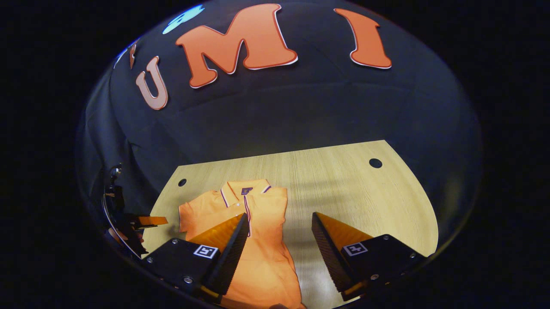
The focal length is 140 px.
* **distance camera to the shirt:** 11.4 in
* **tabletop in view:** yes
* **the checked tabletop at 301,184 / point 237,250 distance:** not in frame
